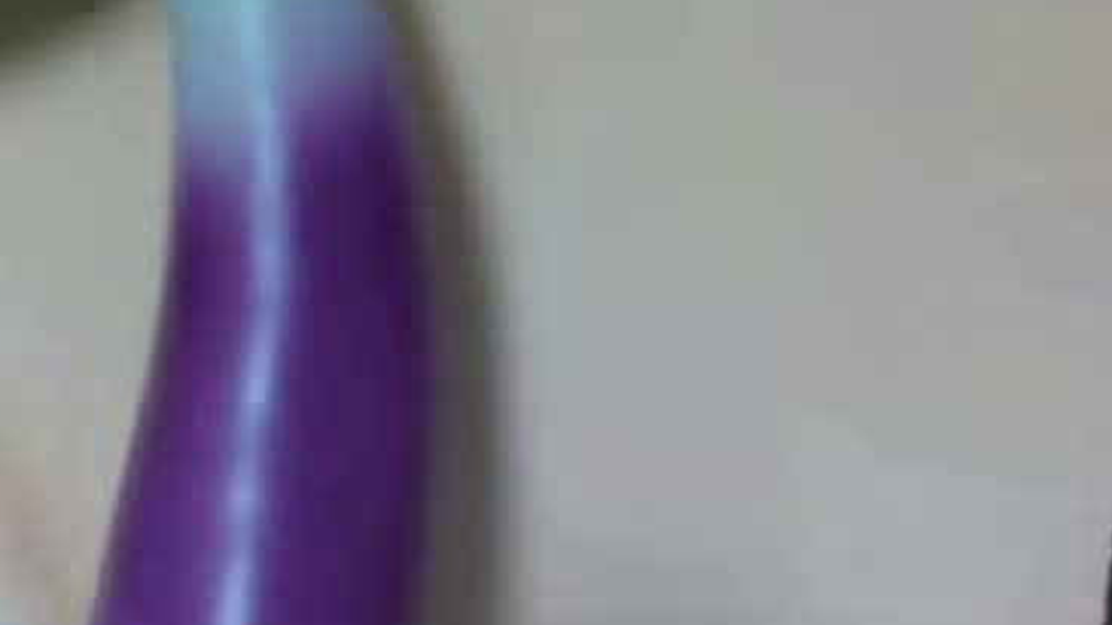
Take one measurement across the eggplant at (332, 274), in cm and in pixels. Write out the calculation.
Physical span ~ 3.7 cm
Endpoints: (167, 260), (428, 283)
Span in pixels = sqrt((428 - 167)**2 + (283 - 260)**2) = 262 px
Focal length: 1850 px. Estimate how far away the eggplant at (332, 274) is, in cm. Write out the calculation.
Distance = focal length * physical span / span in pixels = 1850 * 3.7 / 262 = 26.1 cm
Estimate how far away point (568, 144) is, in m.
0.30
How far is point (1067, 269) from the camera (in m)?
0.30
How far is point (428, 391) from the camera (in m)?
0.26
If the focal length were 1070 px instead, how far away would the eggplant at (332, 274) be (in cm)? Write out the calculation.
Distance = focal length * physical span / span in pixels = 1070 * 3.7 / 262 = 15.1 cm
